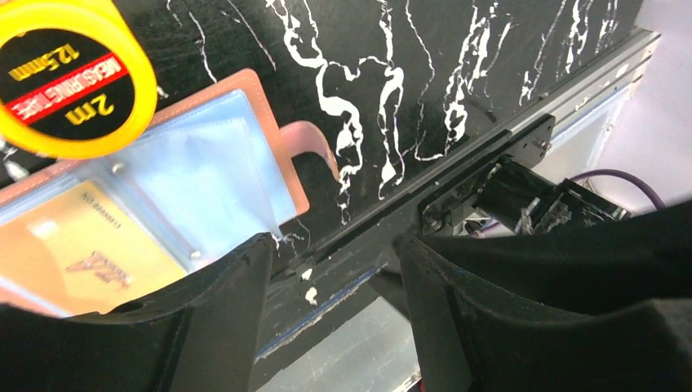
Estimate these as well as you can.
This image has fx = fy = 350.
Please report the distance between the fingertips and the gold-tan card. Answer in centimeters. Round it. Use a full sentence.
Measured from the fingertips, the gold-tan card is 13 cm away.

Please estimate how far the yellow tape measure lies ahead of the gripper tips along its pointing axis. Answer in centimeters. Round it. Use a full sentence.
Along the tool axis, the yellow tape measure sits beyond the tool tip by 3 cm.

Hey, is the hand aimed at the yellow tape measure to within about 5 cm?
nope

